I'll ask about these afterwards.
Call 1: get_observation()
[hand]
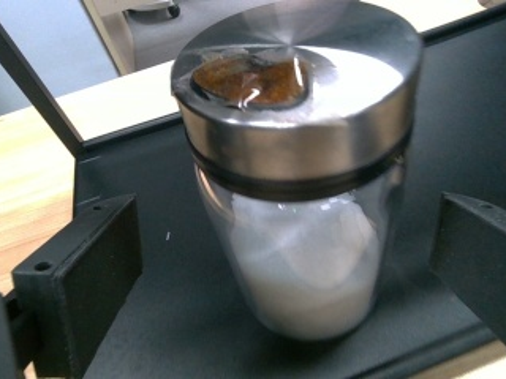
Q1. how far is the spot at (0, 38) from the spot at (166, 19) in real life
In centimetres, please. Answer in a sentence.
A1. In the real scene, the spot at (166, 19) and the spot at (0, 38) are separated by 194 cm, point to point.

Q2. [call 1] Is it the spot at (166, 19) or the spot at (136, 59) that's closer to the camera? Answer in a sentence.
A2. Of the spot at (166, 19) and the spot at (136, 59), the camera is closer to the spot at (136, 59).

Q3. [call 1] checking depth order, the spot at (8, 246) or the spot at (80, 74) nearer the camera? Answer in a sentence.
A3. Comparing the spot at (8, 246) with the spot at (80, 74), the nearer to the camera is the spot at (8, 246).

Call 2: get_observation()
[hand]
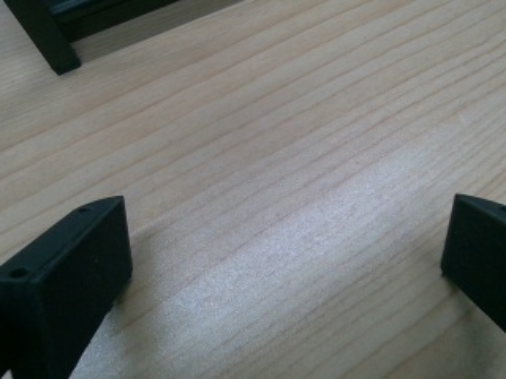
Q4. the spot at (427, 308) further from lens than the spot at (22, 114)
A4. No

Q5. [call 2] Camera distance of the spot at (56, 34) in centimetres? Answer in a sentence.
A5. The distance from the camera to the spot at (56, 34) is 13 cm.

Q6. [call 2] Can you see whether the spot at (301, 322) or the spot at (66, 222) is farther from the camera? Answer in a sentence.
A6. Between the spot at (301, 322) and the spot at (66, 222), the object deeper in the scene is the spot at (301, 322).

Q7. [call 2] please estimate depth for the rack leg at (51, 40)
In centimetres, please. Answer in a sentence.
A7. The rack leg at (51, 40) is at a depth of 13 cm.

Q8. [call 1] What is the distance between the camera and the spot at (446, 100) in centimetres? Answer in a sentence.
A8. The camera sees the spot at (446, 100) at a depth of 24 cm.

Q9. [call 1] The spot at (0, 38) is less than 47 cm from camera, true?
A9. Yes

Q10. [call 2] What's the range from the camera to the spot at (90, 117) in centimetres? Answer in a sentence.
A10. The spot at (90, 117) sits 14 cm from the camera.

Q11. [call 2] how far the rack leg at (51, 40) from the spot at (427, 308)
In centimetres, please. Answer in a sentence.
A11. As the crow flies, the rack leg at (51, 40) to the spot at (427, 308) is 16 cm.

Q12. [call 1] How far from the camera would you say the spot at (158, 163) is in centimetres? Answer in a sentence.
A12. The spot at (158, 163) is at a depth of 25 cm.

